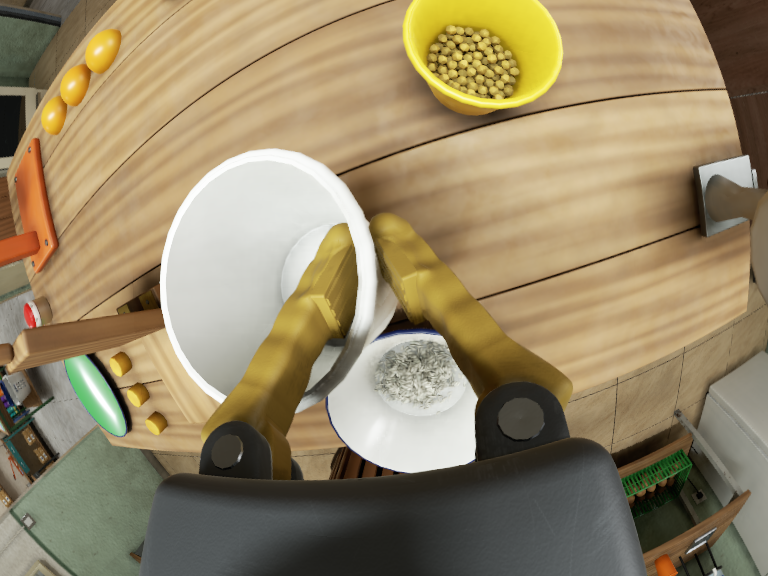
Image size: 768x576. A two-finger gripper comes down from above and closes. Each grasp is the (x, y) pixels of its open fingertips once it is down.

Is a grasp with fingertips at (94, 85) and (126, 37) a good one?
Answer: No

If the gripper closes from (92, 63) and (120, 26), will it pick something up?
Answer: Yes

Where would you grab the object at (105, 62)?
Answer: [[92, 76], [121, 27]]

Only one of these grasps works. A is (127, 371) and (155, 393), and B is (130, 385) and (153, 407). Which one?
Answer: B

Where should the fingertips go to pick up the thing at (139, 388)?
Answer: [[132, 379], [151, 404]]

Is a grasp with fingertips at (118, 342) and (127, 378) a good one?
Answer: Yes

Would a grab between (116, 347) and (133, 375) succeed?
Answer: Yes

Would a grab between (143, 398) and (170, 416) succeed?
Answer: No

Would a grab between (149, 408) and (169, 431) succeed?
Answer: Yes

